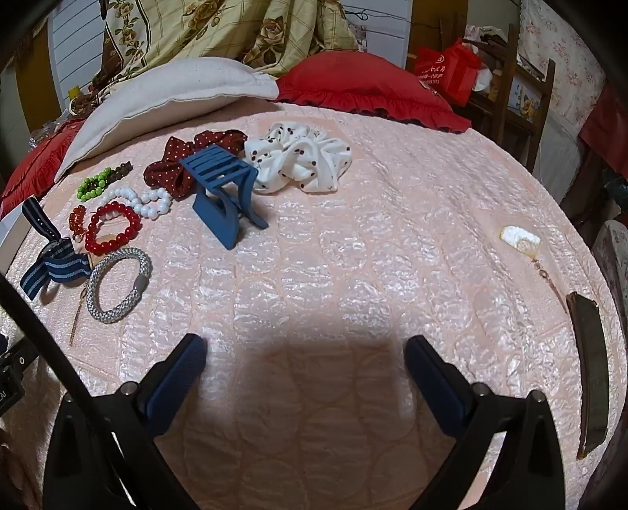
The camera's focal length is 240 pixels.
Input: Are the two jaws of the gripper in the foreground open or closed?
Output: The gripper's jaws are open.
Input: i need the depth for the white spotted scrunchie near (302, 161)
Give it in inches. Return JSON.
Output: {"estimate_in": 6.4}
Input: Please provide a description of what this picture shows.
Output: The picture shows a gripper over a shiny pale pink quilted surface on which scrunchies, a blue hair claw clip, beaded bracelets and other accessories are laid out, with white and red pillows behind them.
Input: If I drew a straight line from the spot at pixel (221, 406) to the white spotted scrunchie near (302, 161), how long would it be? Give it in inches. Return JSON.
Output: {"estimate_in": 6.4}
